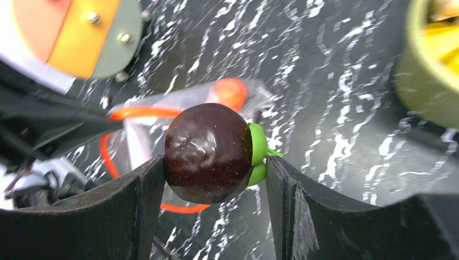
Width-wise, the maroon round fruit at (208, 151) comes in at 0.051 meters.
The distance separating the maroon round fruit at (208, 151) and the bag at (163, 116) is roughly 0.133 meters.
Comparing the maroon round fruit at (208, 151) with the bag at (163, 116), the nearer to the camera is the maroon round fruit.
